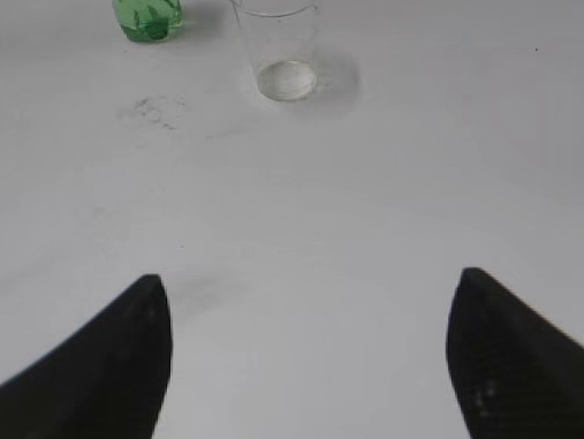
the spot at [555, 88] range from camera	46.4 cm
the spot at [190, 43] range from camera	53.1 cm
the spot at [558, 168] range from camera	41.6 cm
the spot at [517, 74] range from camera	47.6 cm
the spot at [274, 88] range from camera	47.0 cm
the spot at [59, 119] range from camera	48.4 cm
